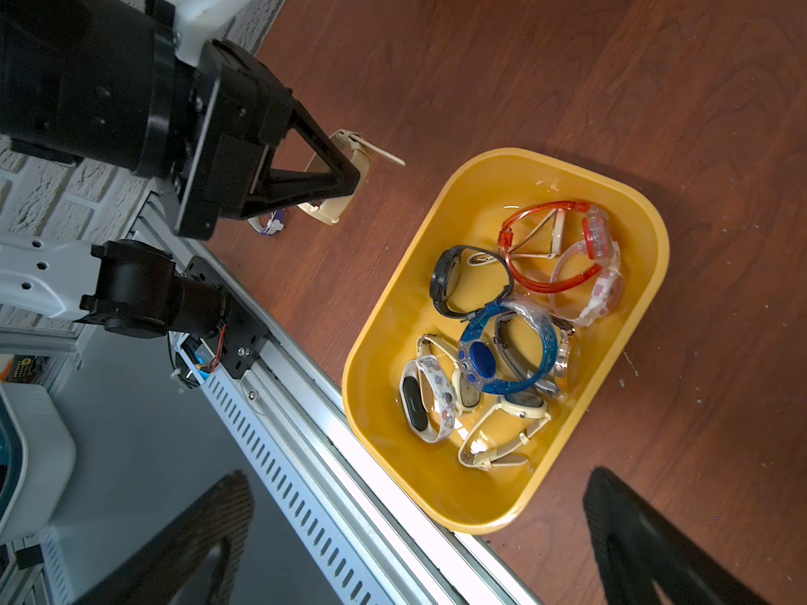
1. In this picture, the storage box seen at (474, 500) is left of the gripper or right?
Right
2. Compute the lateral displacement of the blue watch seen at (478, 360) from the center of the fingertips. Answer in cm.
Right 4.5 cm
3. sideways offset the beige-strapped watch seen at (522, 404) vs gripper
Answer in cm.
Right 7.4 cm
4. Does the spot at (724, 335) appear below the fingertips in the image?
No
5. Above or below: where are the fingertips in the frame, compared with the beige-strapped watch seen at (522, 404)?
Below
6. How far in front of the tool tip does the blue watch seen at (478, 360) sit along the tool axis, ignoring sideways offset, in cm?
16.1 cm
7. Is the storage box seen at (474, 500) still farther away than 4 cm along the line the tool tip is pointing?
Yes
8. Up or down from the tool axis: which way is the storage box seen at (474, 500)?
Down
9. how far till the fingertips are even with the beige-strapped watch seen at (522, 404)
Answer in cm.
13.0 cm
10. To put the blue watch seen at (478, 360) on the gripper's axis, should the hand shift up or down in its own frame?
Down
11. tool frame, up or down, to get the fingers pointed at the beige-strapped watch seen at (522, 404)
Down
